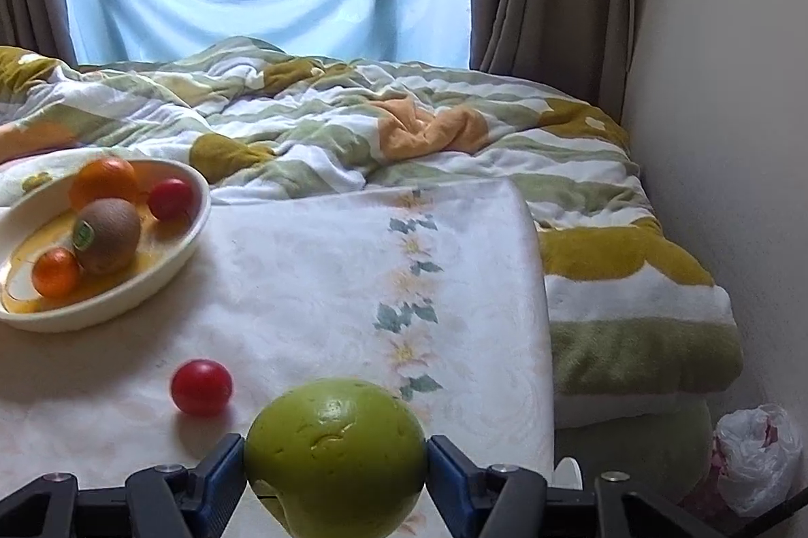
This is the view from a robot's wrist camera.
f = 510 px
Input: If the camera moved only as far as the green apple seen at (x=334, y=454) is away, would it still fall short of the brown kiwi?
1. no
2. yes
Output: 2. yes
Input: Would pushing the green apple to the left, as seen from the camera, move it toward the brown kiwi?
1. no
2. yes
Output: 2. yes
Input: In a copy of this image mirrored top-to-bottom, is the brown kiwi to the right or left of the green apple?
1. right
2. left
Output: 2. left
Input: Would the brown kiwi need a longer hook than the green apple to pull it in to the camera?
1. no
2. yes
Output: 2. yes
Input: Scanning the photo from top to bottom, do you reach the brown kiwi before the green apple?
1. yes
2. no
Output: 1. yes
